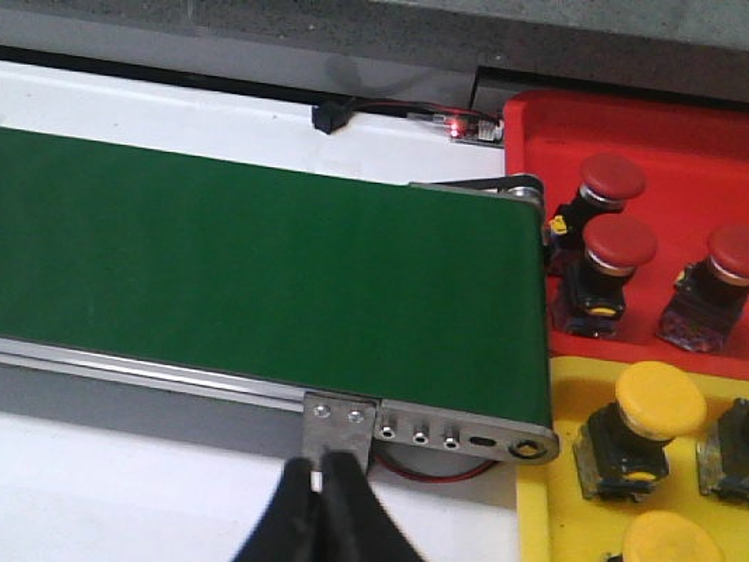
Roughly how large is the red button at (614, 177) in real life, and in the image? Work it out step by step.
Actual span ≈ 3.5 cm
Edges: (582, 177), (644, 177)
Span in the image = 644 - 582 = 62 px
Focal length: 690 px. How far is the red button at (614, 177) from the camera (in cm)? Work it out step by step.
Depth = focal length * actual span / span in the image = 690 * 3.5 / 62 = 39.0 cm
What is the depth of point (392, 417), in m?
0.31
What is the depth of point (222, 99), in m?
0.57
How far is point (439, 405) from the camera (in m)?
0.30
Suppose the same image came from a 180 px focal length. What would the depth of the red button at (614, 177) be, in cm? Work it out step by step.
Depth = focal length * actual span / span in the image = 180 * 3.5 / 62 = 10.2 cm
